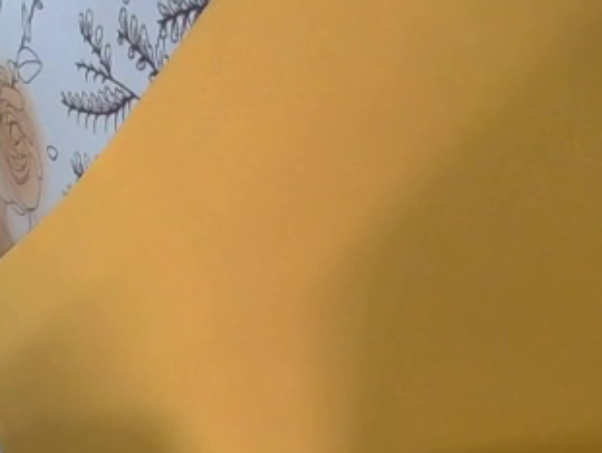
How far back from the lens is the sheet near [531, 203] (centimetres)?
The camera is 6.2 cm from the sheet near [531, 203].
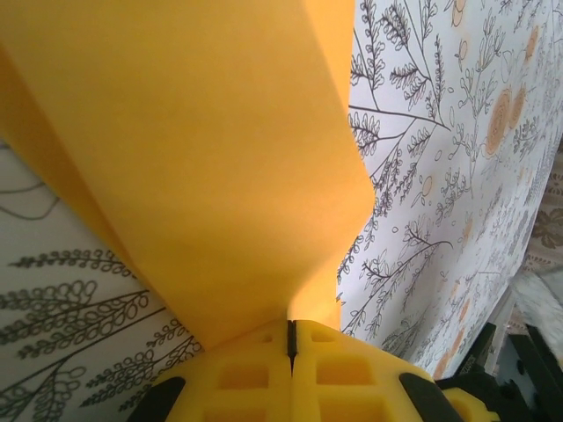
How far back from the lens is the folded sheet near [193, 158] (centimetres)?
The camera is 5.8 cm from the folded sheet near [193, 158].
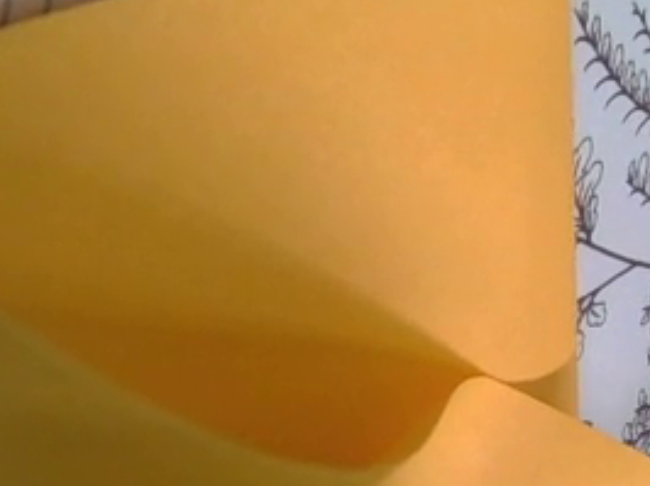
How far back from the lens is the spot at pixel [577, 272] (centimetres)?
The camera is 10.5 cm from the spot at pixel [577, 272].
